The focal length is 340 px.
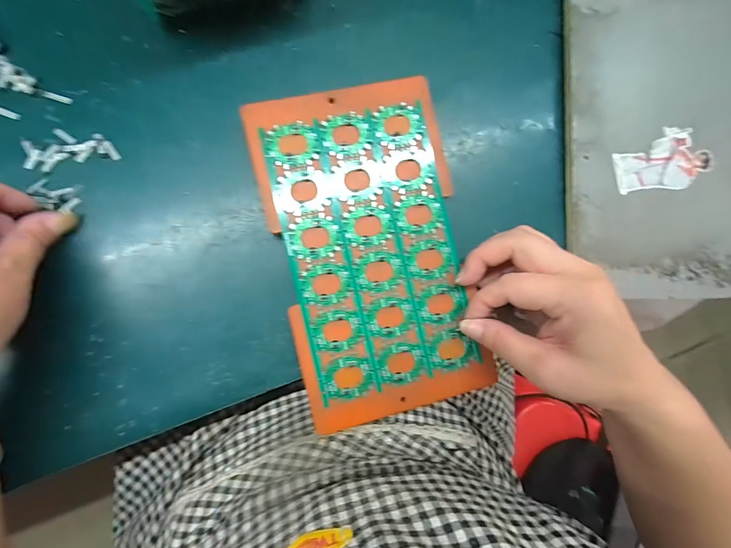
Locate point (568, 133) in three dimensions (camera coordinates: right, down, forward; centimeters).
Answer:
(16.5, -11.4, 27.8)

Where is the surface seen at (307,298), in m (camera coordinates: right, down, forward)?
(-0.041, 0.018, 0.241)

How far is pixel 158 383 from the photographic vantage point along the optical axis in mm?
241

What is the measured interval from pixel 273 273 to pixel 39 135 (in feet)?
0.606

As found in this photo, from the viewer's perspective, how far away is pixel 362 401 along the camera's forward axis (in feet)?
0.801

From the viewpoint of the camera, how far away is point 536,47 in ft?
0.923

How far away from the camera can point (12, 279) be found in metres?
0.196

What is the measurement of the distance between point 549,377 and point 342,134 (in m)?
0.210

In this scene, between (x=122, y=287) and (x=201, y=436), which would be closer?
(x=122, y=287)

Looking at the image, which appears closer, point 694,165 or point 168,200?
point 168,200

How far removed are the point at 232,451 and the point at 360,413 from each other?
0.133 m

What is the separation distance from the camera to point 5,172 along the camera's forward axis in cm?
23.2

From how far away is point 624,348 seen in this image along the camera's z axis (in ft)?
0.640

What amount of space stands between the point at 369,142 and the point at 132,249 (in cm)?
18.5

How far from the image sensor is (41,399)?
23.1cm

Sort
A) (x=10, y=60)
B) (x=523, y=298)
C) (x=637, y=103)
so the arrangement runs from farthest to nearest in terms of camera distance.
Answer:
(x=637, y=103), (x=10, y=60), (x=523, y=298)

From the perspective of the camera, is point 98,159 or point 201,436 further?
point 201,436

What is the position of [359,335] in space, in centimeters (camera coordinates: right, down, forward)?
(-0.4, 4.4, 24.5)

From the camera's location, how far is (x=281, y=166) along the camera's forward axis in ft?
0.794

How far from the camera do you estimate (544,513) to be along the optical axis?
21.8 centimetres

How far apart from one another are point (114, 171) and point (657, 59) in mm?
437

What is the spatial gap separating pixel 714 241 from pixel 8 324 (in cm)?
50.7

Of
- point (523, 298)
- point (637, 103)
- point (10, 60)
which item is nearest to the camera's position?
point (523, 298)
